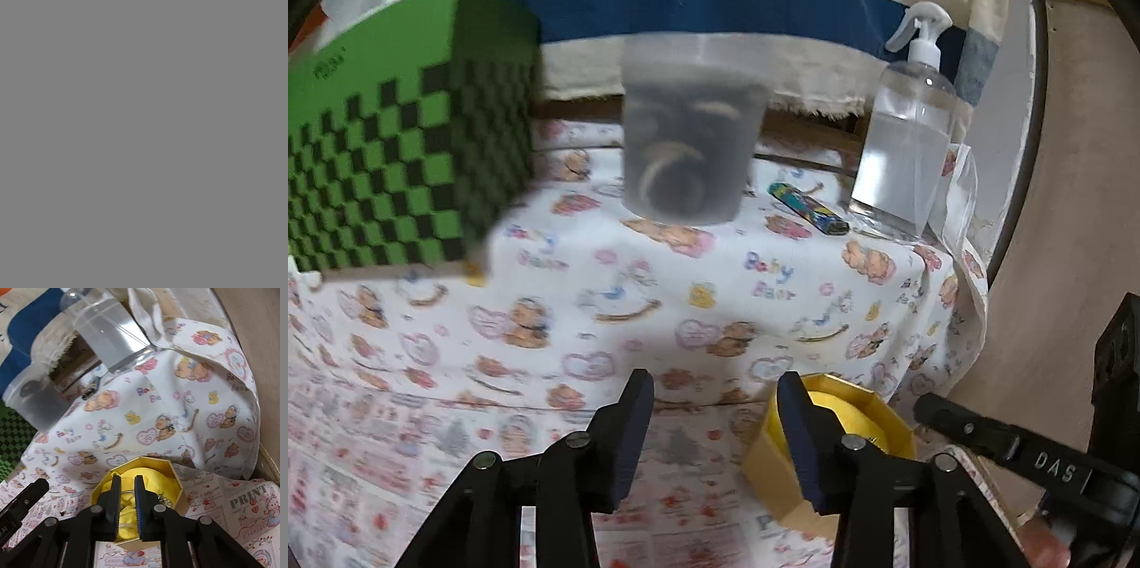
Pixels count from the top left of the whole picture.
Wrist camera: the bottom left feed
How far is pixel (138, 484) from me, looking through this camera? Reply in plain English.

Along the camera's viewing axis, pixel (138, 484) is 0.100m out.

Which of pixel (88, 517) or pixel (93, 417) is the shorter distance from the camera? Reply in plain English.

Comparing pixel (88, 517) and pixel (93, 417), the smaller distance from the camera belongs to pixel (88, 517).

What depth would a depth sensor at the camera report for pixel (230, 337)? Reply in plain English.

Pixel (230, 337) is at a depth of 0.121m.

